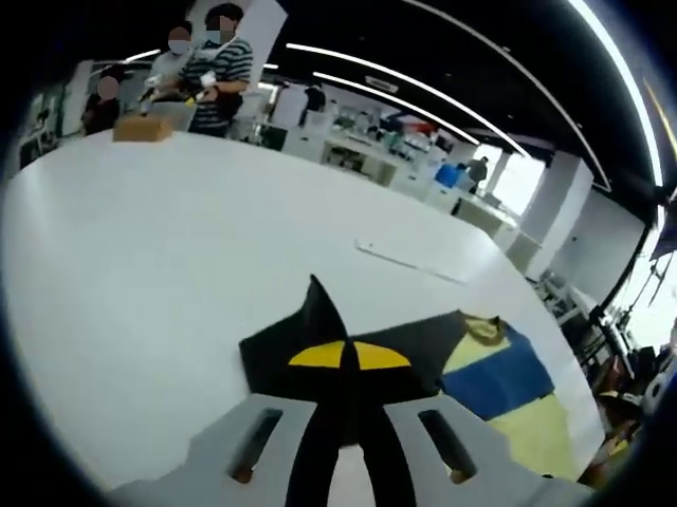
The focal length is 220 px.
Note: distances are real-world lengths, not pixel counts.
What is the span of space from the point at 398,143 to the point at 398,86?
184.5 cm

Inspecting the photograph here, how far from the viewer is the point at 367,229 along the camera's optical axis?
52.8 centimetres

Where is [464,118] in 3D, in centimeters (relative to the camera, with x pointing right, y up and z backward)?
(324.2, 362.2, -488.2)

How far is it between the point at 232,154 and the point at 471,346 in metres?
0.900

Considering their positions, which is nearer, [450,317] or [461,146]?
[450,317]

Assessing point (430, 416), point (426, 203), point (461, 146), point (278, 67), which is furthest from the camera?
point (461, 146)

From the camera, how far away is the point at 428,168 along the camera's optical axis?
7.483 ft

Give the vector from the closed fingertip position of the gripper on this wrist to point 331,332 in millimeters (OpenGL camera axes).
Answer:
(-7, 1, -4)

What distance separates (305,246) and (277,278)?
0.101 metres

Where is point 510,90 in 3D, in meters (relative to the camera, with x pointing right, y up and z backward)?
(2.666, 2.612, -2.247)

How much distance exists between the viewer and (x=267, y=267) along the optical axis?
30.7 centimetres

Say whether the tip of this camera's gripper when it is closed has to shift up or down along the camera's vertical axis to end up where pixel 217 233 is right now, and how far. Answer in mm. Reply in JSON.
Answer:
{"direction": "up", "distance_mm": 75}

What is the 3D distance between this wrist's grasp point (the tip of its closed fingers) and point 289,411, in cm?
7.1

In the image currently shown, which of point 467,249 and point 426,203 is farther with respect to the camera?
point 426,203

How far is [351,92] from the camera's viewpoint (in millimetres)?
5127

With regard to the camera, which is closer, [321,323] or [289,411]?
[289,411]

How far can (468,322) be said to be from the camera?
0.345m

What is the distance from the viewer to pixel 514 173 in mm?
4117

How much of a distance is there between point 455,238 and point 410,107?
20.396ft

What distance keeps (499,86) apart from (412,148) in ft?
9.013

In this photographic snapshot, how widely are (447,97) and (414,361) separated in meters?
5.512

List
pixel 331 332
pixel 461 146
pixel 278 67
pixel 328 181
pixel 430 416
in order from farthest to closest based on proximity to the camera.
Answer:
pixel 461 146
pixel 278 67
pixel 328 181
pixel 331 332
pixel 430 416

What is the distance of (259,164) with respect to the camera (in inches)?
27.22

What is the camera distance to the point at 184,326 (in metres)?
0.179

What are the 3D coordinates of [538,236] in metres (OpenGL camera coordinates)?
(3.422, 0.228, -2.958)

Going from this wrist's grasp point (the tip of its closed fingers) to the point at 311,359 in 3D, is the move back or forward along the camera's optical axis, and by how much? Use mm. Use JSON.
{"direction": "back", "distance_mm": 33}

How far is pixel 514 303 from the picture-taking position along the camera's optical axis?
49.1 cm
